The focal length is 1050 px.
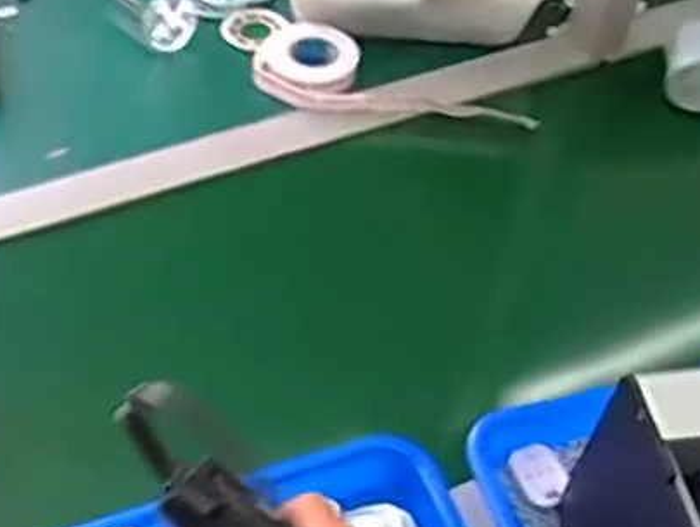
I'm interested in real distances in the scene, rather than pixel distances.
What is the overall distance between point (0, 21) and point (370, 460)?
54.4 centimetres

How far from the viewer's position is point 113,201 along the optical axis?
0.819 metres

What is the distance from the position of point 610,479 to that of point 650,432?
0.192ft

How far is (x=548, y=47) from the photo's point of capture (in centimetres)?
97.2

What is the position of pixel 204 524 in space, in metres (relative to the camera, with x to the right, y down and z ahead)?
(-0.066, 0.118, 0.474)

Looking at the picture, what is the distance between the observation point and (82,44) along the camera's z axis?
0.886 m

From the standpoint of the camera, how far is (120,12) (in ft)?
2.942

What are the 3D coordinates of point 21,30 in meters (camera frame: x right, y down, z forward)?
(-0.285, -0.202, 0.898)

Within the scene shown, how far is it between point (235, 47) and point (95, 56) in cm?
12.0

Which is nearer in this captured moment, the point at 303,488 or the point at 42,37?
the point at 303,488

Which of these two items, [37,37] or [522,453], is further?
[37,37]

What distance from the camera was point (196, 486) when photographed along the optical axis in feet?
1.601

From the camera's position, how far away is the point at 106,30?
35.10 inches

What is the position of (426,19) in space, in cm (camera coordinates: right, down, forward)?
(6.5, -20.9, 89.9)

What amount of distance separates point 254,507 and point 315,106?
17.42 inches

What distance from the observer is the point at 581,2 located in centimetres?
96.5

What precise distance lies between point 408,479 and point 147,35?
0.471 metres

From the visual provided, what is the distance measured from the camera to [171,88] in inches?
34.66

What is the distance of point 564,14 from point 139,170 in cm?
44.2

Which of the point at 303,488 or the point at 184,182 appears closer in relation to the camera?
the point at 303,488

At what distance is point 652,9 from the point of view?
1.011 meters

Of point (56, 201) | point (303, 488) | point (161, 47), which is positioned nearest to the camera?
point (303, 488)

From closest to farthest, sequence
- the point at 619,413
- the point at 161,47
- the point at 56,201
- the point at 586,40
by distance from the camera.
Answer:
1. the point at 619,413
2. the point at 56,201
3. the point at 161,47
4. the point at 586,40
